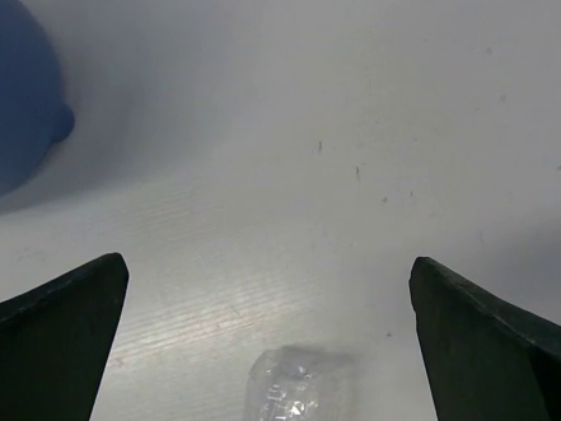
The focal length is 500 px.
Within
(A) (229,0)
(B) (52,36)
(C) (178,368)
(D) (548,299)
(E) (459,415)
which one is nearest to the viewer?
(E) (459,415)

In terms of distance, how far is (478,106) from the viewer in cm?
37.0

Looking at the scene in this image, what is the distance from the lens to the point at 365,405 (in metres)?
0.357

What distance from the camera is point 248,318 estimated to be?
0.381 m

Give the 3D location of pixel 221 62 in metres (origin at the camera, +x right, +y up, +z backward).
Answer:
(-0.049, 0.123, -0.416)

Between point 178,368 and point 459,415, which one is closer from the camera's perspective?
point 459,415

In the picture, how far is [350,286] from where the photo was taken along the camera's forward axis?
1.216 feet

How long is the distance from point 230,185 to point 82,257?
0.140 m

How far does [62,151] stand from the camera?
1.422 feet

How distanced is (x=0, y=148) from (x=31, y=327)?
0.323 m

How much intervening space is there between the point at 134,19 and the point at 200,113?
112mm

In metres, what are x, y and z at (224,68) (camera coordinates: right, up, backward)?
(-0.047, 0.119, -0.415)

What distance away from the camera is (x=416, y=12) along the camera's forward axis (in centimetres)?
38.9

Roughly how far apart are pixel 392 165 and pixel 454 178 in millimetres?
46

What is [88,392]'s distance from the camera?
0.126 metres

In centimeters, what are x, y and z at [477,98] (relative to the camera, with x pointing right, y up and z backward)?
(14.8, 8.4, -37.1)

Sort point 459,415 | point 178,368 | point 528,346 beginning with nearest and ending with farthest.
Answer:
point 528,346, point 459,415, point 178,368

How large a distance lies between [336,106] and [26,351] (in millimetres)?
329

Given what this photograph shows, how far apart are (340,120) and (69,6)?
0.275 meters

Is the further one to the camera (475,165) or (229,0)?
(229,0)

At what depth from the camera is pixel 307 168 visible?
0.390 meters

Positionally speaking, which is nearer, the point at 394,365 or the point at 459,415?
the point at 459,415

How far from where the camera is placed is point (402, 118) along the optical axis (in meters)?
0.380
